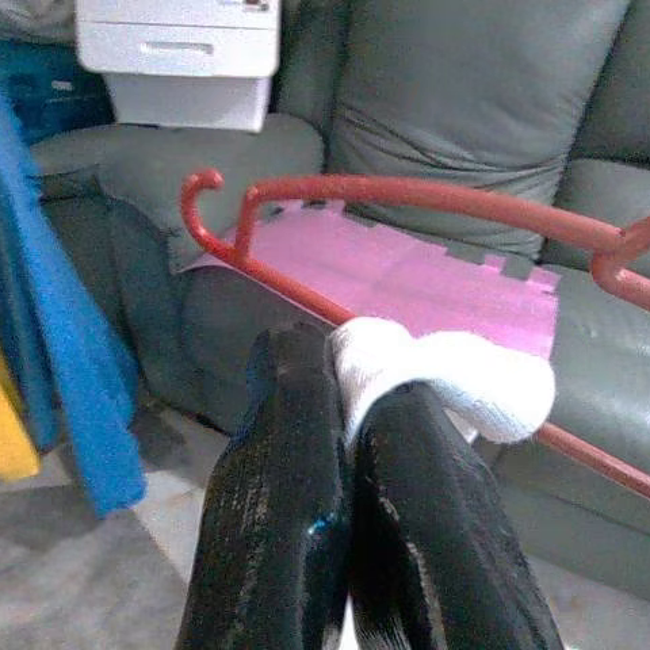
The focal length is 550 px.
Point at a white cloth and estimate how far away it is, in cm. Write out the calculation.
Location: (499, 389)
Edge pixels: (338, 377), (554, 383)
Size in the image = sqrt((554 - 338)^2 + (383 - 377)^2) = 216 px
Real size ≈ 3.3 cm
Distance = focal length * real size / size in the image = 550 * 3.3 / 216 = 8.4 cm
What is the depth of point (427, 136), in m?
1.100
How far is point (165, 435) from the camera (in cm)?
111.3
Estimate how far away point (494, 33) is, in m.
1.014
